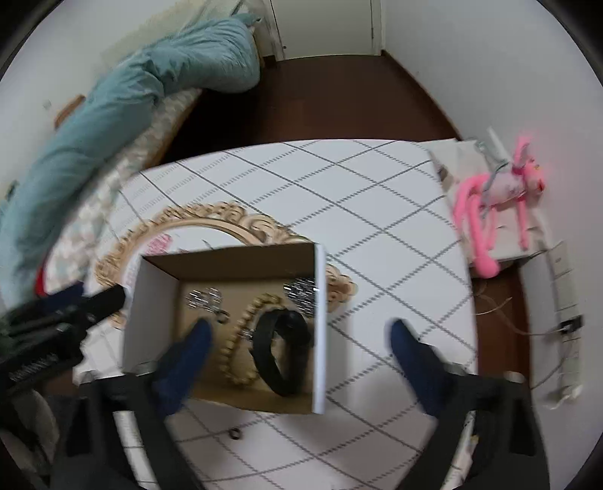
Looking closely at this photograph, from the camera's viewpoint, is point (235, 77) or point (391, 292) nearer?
point (391, 292)

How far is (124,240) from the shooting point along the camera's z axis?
296 millimetres

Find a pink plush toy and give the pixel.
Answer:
(501, 196)

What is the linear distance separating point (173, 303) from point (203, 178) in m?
0.188

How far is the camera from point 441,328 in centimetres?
18.7

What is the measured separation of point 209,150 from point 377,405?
1216 millimetres

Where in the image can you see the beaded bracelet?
[242,340]

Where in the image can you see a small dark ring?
[235,434]

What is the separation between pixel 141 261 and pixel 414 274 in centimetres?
27.1

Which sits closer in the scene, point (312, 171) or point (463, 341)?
point (463, 341)

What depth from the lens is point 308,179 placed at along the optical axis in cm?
28.2

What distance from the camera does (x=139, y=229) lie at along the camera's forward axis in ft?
0.979

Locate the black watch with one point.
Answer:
[280,348]

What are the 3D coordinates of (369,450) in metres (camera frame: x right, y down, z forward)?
(0.064, 0.179, 0.151)

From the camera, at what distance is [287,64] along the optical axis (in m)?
1.450

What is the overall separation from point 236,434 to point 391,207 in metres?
0.295

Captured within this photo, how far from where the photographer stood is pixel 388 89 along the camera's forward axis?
1.098 m

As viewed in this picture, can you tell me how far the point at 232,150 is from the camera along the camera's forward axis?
330 millimetres

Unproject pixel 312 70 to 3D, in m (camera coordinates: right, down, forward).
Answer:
(0.093, -1.382, 1.322)

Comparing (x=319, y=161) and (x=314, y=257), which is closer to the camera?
(x=314, y=257)

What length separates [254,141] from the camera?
1008mm
